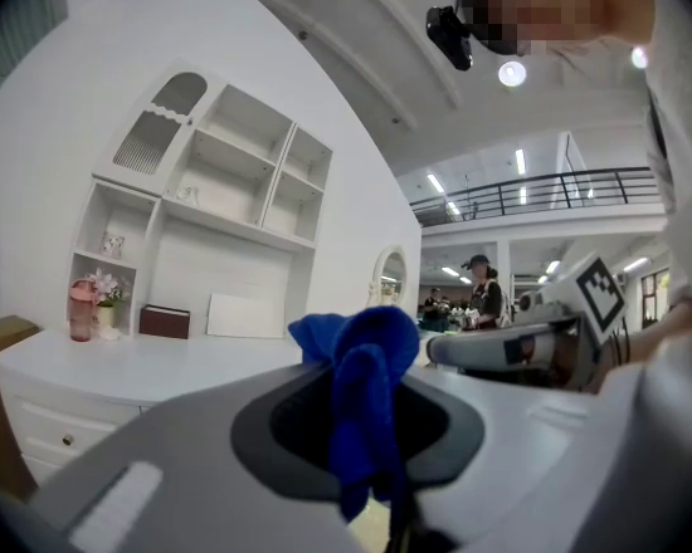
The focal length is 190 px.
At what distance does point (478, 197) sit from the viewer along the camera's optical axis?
3704 mm

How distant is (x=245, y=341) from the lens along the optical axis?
0.857 metres

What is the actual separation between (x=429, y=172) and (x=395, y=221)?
16.167 feet

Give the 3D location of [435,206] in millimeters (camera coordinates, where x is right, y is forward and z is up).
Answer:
(2380, 4513, 1830)

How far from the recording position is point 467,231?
3.605m

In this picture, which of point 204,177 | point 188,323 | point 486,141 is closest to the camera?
point 188,323

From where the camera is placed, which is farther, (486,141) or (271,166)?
(486,141)

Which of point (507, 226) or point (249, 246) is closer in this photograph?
point (249, 246)

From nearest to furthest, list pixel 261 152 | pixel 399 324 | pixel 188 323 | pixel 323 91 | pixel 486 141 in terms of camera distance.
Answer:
pixel 399 324 → pixel 188 323 → pixel 261 152 → pixel 323 91 → pixel 486 141

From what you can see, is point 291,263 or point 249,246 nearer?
point 249,246

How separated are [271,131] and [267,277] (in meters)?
0.861

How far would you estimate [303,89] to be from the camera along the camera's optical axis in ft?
3.587

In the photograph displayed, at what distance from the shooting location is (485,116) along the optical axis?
3.362m

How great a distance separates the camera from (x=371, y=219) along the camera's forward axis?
1.654 meters

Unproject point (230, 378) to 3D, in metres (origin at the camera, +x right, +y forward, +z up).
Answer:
(-0.325, 0.460, -0.295)

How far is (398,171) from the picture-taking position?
5.667 m

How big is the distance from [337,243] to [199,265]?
2.926 feet

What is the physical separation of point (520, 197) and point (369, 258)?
446.6 centimetres

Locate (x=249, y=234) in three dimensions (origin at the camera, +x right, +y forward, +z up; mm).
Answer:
(-461, 837, 198)

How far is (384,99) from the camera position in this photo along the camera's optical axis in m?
3.672

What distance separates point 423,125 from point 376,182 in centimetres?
452.5

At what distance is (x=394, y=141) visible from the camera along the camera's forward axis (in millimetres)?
4800

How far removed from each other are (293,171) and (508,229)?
3964 millimetres
